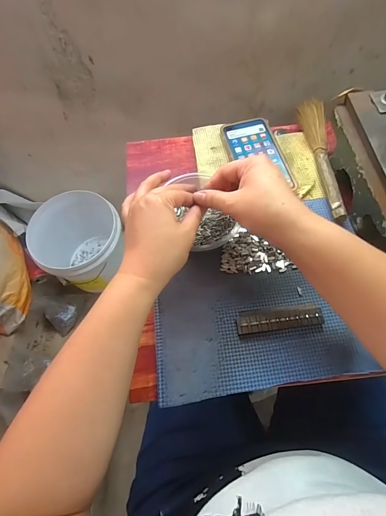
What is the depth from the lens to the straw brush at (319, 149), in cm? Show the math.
Opposite edges: (309, 100), (334, 220)
Actual span parallel to the image plane ~ 18.2 cm
Apparent span = sqrt((334 - 309)**2 + (220 - 100)**2) = 123 px
Focal length ~ 300 px
Distance = focal length * actual span / apparent span = 300 * 18.2 / 123 = 44.4 cm
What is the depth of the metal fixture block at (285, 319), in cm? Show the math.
Opposite edges: (236, 324), (322, 314)
Actual span parallel to the image plane ~ 10.1 cm
Apparent span = sqrt((322 - 236)**2 + (324 - 314)**2) = 87 px
Distance = focal length * actual span / apparent span = 300 * 10.1 / 87 = 34.8 cm
